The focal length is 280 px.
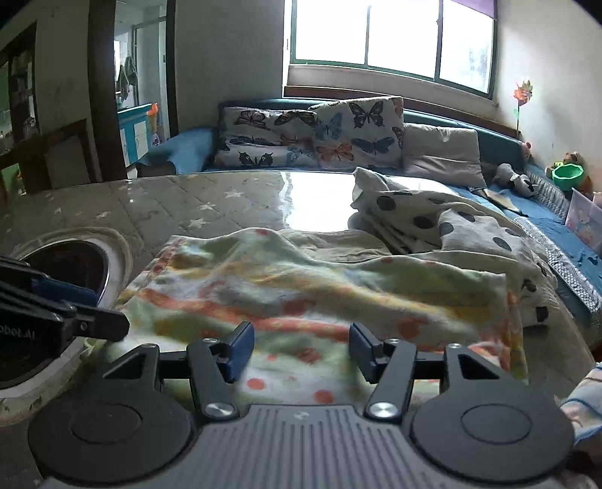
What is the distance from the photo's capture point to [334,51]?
2079 mm

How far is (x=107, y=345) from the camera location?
14.1 cm

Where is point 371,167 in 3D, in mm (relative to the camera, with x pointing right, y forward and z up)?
(435, 1604, 561)

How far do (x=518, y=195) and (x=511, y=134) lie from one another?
2.708ft

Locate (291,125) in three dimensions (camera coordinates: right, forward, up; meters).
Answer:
(-0.054, 1.579, 0.822)

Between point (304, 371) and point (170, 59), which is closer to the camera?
point (304, 371)

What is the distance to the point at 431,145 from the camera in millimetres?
1586

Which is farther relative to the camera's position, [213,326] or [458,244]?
[458,244]

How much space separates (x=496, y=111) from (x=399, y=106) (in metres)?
1.527

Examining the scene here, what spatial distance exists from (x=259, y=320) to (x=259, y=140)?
162.0 centimetres

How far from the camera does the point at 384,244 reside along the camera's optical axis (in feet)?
0.928

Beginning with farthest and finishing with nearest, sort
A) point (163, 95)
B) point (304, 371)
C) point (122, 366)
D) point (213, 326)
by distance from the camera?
1. point (163, 95)
2. point (213, 326)
3. point (304, 371)
4. point (122, 366)

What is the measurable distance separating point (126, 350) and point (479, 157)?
6.938 feet

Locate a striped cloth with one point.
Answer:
[583,399]

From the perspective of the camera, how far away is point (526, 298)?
8.02 inches

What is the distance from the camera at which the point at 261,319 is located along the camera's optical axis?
0.594 feet

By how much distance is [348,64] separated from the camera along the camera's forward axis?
6.976 feet

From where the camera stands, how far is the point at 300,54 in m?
2.117
